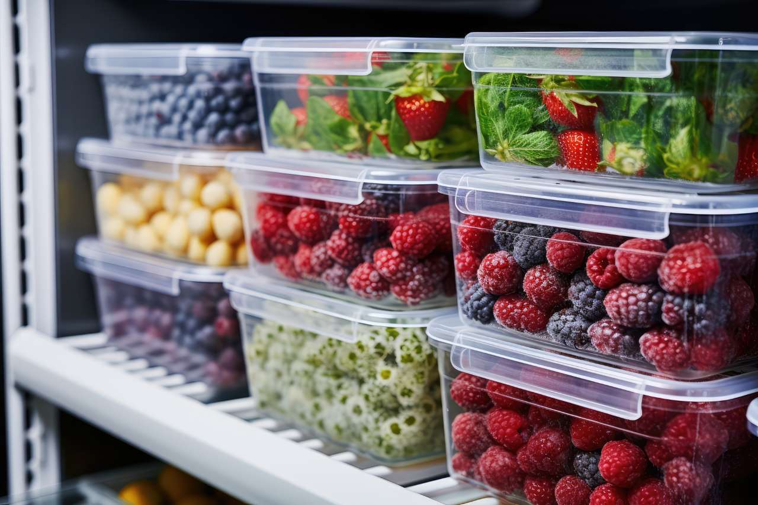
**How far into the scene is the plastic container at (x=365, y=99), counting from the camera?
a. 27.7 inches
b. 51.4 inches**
a

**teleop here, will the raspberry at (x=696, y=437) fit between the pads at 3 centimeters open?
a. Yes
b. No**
a

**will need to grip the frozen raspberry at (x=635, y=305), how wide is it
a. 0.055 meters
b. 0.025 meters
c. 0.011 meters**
b

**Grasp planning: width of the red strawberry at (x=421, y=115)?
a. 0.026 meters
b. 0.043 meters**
a

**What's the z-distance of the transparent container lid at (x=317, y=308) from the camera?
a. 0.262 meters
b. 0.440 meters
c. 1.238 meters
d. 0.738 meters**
d

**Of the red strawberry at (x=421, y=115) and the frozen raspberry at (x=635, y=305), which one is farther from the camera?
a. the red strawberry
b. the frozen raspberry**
a

